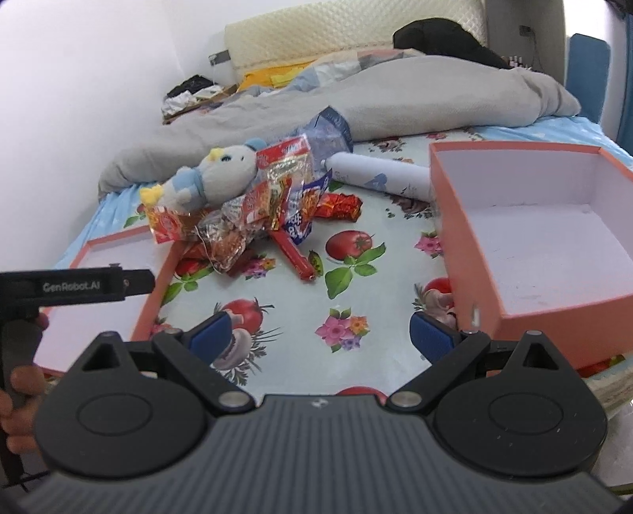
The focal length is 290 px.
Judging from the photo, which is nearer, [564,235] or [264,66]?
[564,235]

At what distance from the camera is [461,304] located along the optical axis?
0.265 meters

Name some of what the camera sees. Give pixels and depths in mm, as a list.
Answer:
- red sausage stick (295, 253): 394 mm
- orange box (546, 237): 347 mm
- white bottle (380, 178): 483 mm
- plush toy (210, 178): 515 mm

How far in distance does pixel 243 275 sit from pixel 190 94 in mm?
1825

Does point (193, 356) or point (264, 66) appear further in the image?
point (264, 66)

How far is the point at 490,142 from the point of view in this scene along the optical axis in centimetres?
36.1

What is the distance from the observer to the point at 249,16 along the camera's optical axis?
1595 millimetres

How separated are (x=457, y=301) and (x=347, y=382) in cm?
14.3

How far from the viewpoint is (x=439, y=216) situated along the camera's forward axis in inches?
14.58

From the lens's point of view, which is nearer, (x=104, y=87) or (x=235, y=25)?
(x=104, y=87)

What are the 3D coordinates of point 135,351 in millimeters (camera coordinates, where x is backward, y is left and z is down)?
(-73, 57, 34)

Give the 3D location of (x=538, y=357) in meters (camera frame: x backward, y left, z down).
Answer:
(-0.067, -0.067, 0.036)

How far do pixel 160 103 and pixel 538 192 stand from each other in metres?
2.128

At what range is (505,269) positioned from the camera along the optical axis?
32.6cm

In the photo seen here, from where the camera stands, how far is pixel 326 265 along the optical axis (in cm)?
39.8

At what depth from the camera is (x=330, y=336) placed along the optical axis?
0.310 metres

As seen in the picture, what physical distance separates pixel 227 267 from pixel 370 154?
16.41 inches

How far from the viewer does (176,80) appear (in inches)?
71.22
